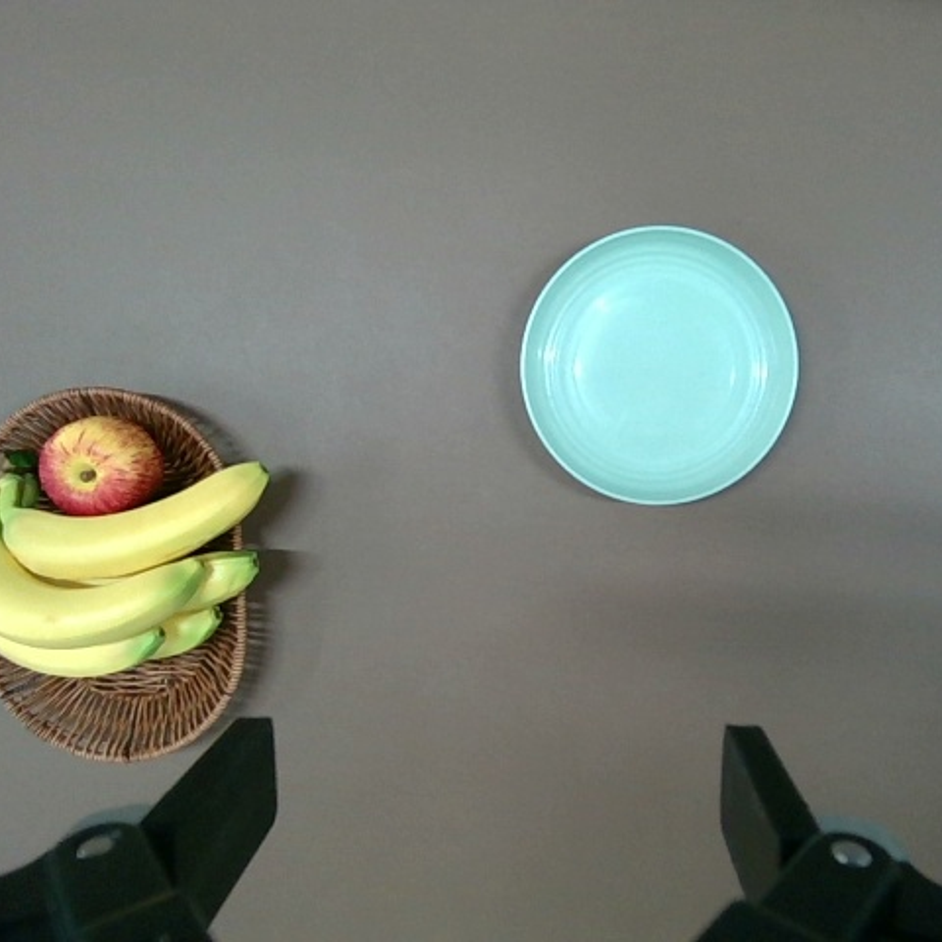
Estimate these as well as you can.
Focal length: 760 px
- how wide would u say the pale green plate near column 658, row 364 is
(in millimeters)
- 198 mm
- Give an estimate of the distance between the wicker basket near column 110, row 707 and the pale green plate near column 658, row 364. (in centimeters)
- 49.4 cm
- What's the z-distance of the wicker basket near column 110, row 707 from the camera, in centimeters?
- 58.2 cm
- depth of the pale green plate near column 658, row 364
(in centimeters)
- 56.4 cm
